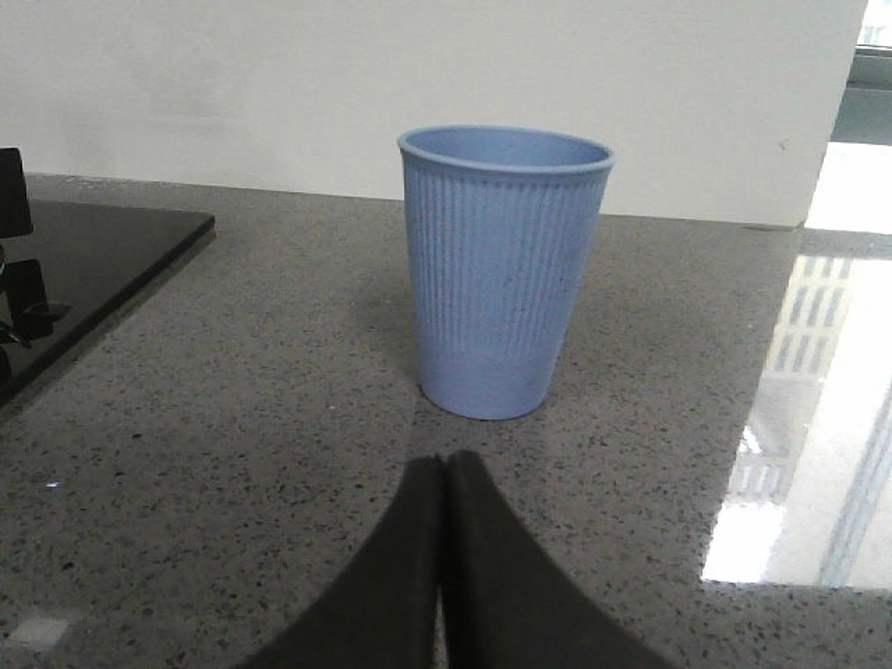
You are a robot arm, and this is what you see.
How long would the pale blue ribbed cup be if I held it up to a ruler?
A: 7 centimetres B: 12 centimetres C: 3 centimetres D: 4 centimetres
B
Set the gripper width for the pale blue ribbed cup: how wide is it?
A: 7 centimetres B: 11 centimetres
A
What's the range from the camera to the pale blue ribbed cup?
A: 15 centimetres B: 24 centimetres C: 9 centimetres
B
